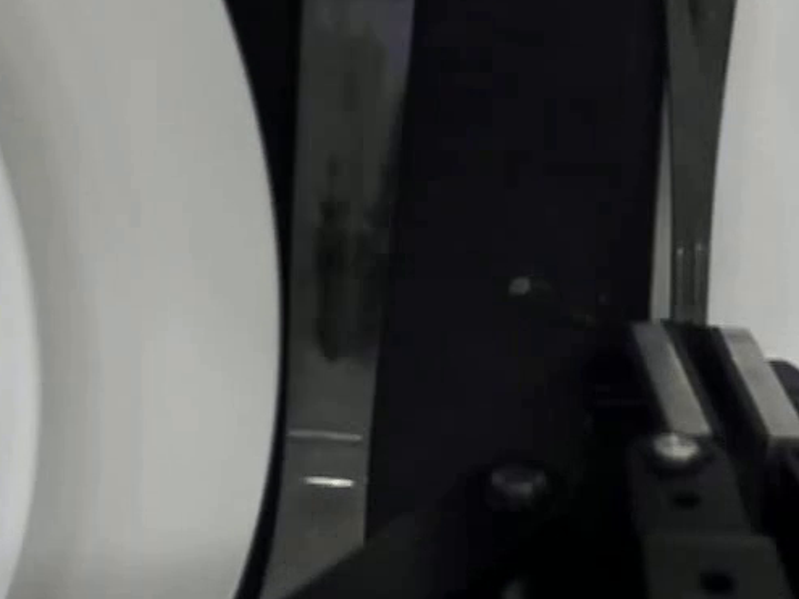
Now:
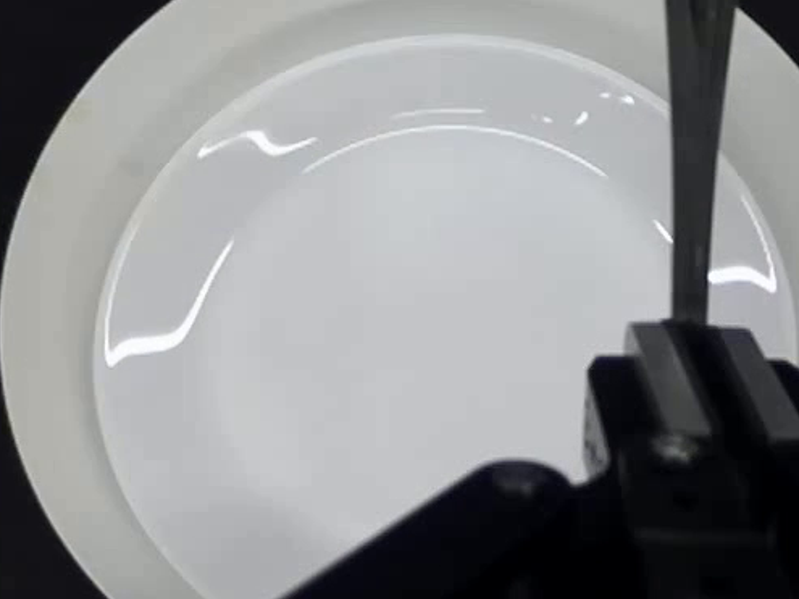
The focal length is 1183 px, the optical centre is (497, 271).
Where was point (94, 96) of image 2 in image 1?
out of view
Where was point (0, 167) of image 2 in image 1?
out of view
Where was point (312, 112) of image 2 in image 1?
out of view
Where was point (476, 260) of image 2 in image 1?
out of view
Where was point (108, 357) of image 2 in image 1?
out of view
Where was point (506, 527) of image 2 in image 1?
on the gripper
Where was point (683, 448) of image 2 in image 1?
on the gripper
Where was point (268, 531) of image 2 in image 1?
out of view
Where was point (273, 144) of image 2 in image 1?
out of view
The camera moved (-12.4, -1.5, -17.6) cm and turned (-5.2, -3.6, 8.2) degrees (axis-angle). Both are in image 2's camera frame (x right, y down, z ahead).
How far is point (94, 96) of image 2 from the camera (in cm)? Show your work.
Match in image 1: out of view, so can't triangulate
Depth ≈ 29.6 cm
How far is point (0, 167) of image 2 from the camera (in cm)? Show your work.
Match in image 1: out of view, so can't triangulate
Depth ≈ 31.9 cm
